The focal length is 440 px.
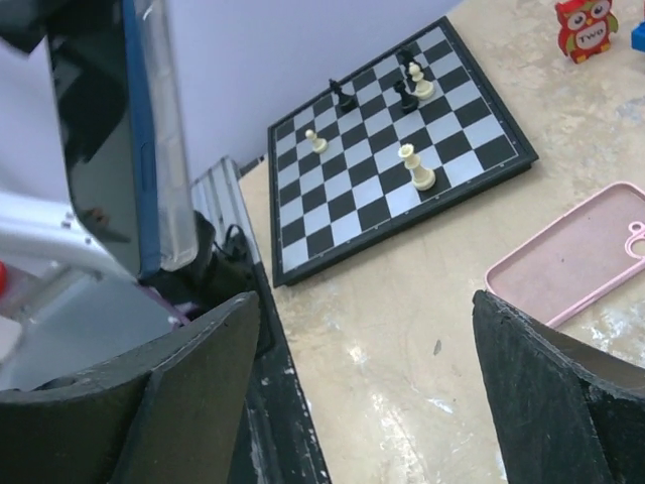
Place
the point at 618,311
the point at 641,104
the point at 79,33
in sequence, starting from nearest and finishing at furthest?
the point at 79,33, the point at 618,311, the point at 641,104

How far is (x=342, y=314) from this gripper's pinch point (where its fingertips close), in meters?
0.320

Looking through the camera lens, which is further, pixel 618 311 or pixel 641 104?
pixel 641 104

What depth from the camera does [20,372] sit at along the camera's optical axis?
0.775 metres

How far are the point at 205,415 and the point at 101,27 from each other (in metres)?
0.131

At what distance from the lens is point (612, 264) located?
0.327 m

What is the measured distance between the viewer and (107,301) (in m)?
0.738

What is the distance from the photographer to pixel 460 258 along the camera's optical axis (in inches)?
16.33

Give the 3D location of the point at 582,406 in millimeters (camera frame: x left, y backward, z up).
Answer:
(-43, -68, -27)

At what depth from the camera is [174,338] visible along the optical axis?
0.104 m

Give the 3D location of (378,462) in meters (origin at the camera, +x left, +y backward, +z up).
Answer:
(-0.047, -0.361, -0.185)

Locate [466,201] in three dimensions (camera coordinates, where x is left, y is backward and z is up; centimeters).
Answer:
(-15.0, -44.5, 4.3)

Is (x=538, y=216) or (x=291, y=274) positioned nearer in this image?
(x=538, y=216)

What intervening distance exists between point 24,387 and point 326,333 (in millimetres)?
571

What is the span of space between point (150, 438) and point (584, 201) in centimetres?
38.8

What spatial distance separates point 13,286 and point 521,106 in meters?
1.171

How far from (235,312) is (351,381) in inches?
12.49

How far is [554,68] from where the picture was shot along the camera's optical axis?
0.469 metres

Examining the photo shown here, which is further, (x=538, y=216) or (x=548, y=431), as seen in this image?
(x=538, y=216)

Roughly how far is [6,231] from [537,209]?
1.640ft

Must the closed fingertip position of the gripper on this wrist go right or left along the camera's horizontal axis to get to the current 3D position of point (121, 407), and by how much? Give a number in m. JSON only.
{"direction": "left", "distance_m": 0.044}

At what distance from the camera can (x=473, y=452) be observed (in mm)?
322

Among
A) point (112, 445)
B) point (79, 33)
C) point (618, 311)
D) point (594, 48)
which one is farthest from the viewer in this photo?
point (594, 48)

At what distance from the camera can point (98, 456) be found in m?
0.065

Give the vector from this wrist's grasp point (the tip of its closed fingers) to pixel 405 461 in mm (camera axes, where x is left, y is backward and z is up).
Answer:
(-55, -201, -151)

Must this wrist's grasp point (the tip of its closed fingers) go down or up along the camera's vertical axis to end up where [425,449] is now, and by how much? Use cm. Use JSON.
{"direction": "down", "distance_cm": 14.0}

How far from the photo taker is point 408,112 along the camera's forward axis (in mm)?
536
